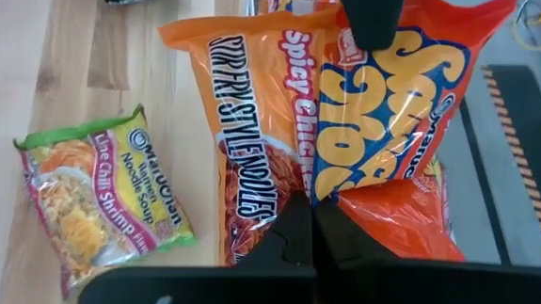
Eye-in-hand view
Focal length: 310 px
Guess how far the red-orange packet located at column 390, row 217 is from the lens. 0.107 m
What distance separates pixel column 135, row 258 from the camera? 0.260 m
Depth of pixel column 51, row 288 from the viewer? 0.259 m
